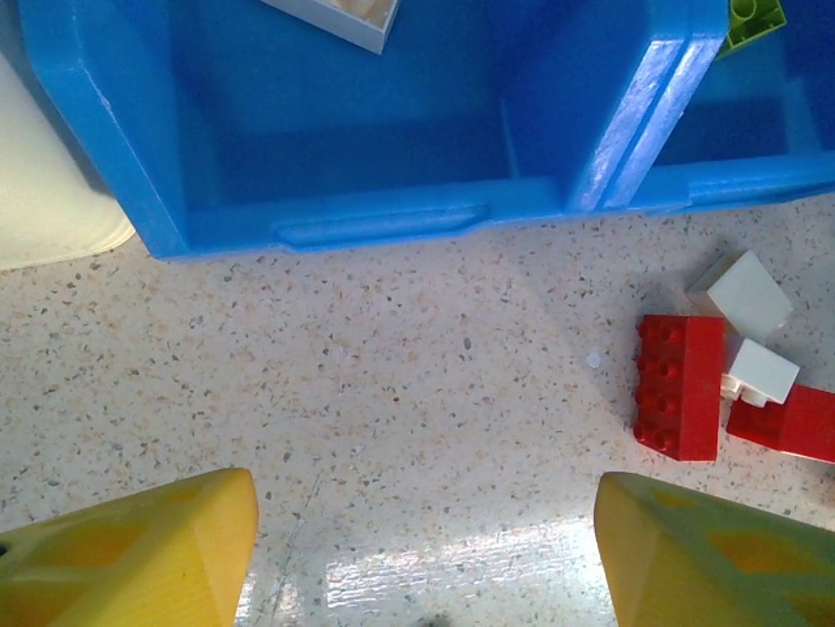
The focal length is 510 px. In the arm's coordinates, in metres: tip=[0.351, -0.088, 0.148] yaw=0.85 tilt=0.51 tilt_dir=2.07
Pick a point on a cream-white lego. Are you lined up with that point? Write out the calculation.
Cream-white lego: at (737, 290)
Going straight down, the gripper lands at: (368, 392)
Offset right in the picture: about 0.174 m
Offset up in the picture: about 0.046 m
Picture right, in the arm's axes = (cos(yaw), sin(yaw)) = (cos(0.85), sin(0.85)) = (0.660, 0.751)
Picture up, in the arm's axes = (-sin(yaw), cos(yaw)) = (-0.751, 0.660)
Move = offset right * picture right + offset up * picture up = 0.174 * (0.660, 0.751) + 0.046 * (-0.751, 0.660) = (0.080, 0.161) m
New position = tip + move = (0.351, -0.088) + (0.080, 0.161) = (0.431, 0.073) m
Length of the move = sqrt(0.080^2 + 0.161^2) = 0.180 m
Lined up (within 0.02 m)? 0.180 >= 0.02, so no
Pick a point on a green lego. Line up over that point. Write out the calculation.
Green lego: at (754, 18)
Going straight down, the gripper lands at: (368, 392)
Offset right in the picture: about 0.175 m
Offset up in the picture: about 0.170 m
Picture right, in the arm's axes = (cos(yaw), sin(yaw)) = (cos(0.85), sin(0.85)) = (0.660, 0.751)
Picture up, in the arm's axes = (-sin(yaw), cos(yaw)) = (-0.751, 0.660)
Move = offset right * picture right + offset up * picture up = 0.175 * (0.660, 0.751) + 0.170 * (-0.751, 0.660) = (-0.012, 0.244) m
New position = tip + move = (0.351, -0.088) + (-0.012, 0.244) = (0.339, 0.156) m
Length of the move = sqrt((-0.012)^2 + 0.244^2) = 0.244 m
Already lined up (within 0.02 m)? 0.244 >= 0.02, so no
